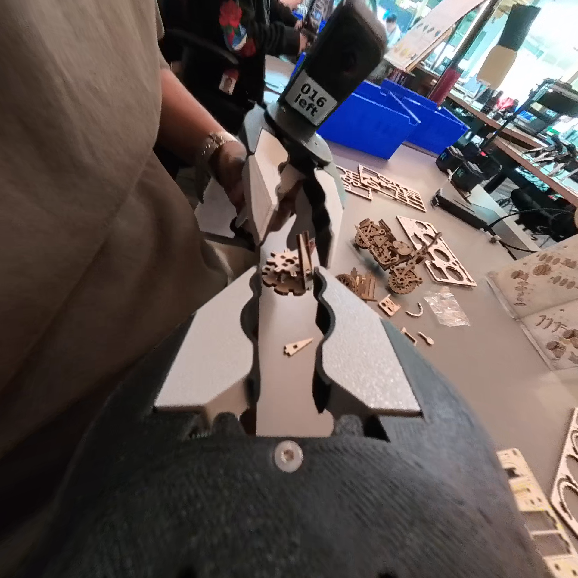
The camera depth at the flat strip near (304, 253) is 13.7 cm.
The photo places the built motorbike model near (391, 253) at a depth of 34.4 cm.
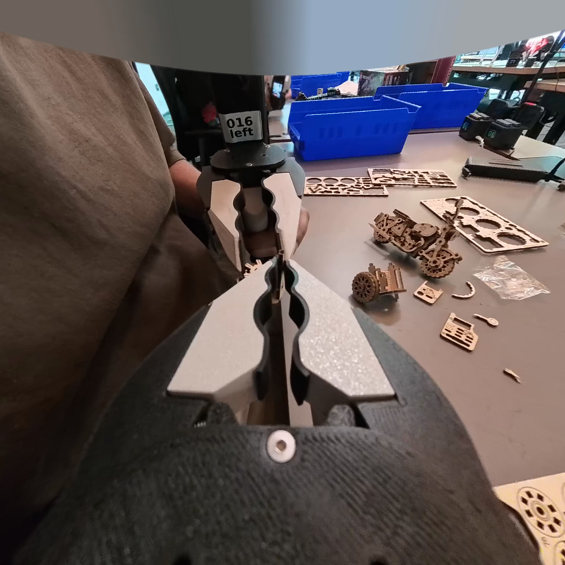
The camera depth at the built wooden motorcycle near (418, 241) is 29.9 cm.
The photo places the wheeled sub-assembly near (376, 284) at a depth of 25.0 cm.
